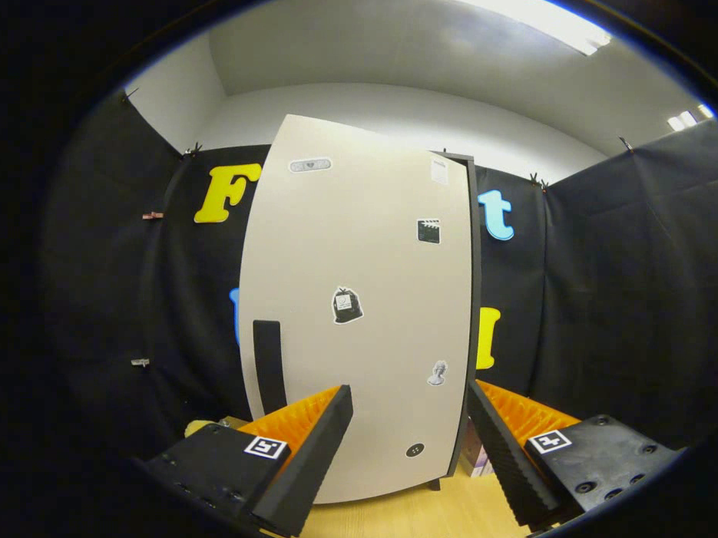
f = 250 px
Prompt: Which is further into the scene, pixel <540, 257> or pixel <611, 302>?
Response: Pixel <540, 257>.

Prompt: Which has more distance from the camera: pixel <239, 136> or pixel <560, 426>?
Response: Pixel <239, 136>.

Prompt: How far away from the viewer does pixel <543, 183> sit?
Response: 96.5cm.

